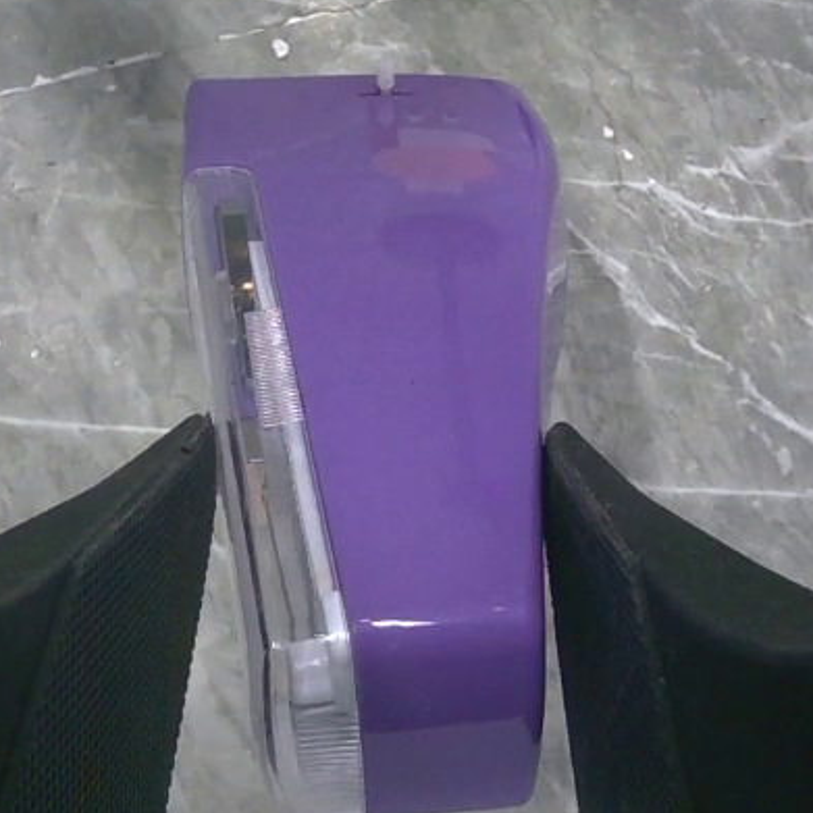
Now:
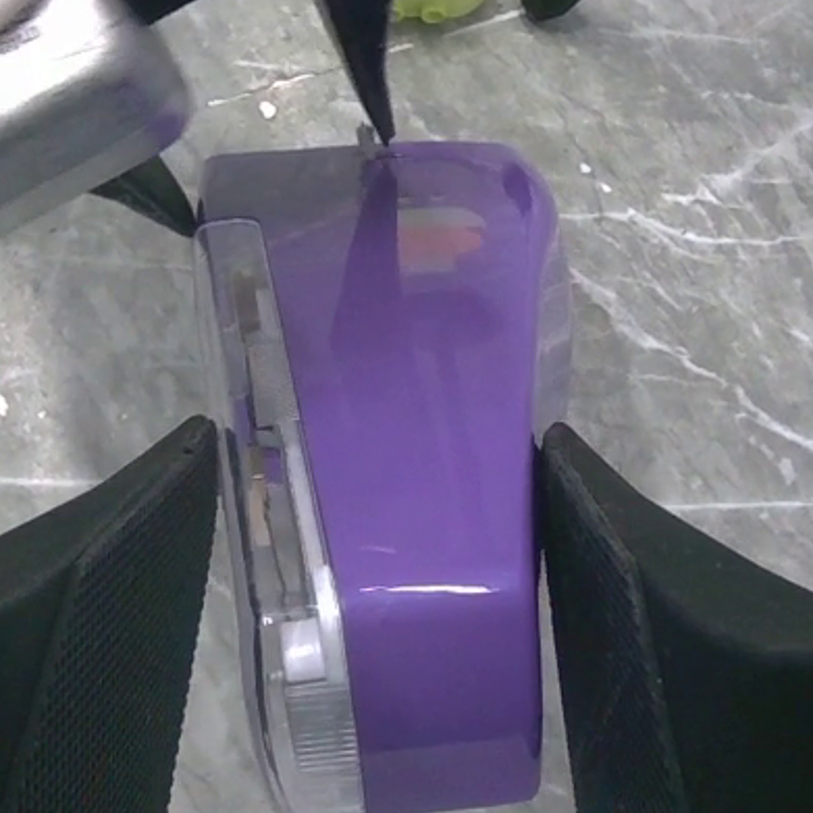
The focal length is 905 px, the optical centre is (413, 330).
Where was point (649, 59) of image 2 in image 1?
[687, 18]
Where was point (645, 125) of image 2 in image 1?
[675, 90]
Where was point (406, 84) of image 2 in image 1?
[427, 29]
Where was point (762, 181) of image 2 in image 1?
[791, 158]
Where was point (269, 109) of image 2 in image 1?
[281, 47]
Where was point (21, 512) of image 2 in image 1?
[12, 453]
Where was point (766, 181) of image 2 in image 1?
[795, 159]
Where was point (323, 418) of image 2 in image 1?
moved
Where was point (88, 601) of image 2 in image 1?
on the gripper
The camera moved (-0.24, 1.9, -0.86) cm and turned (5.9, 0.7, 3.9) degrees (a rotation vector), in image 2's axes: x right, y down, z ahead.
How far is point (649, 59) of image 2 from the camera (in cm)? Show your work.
In image 1: (687, 18)
Lens distortion: small
Without the rotation = (687, 18) rotated by (-5.9, -0.7, -3.9) degrees = (649, 103)
Shift in y = 103 - 59 = 44 px
Pixels from centre = 103 - 330 = -227 px
Depth = (focal length * move down - pixels from centre * move ahead) / shift = (905 * 1.9 - (-227) * (-0.86)) / 44 = (1719.5 - 195.22) / 44 = 1524.28 / 44 = 34.6 cm
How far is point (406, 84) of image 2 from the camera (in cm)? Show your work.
In image 1: (427, 29)
Lens distortion: small
Without the rotation = (427, 29) rotated by (-5.9, -0.7, -3.9) degrees = (399, 129)
Shift in y = 129 - 84 = 45 px
Pixels from centre = 129 - 330 = -201 px
Depth = (focal length * move down - pixels from centre * move ahead) / shift = (905 * 1.9 - (-201) * (-0.86)) / 45 = (1719.5 - 172.86) / 45 = 1546.64 / 45 = 34.4 cm
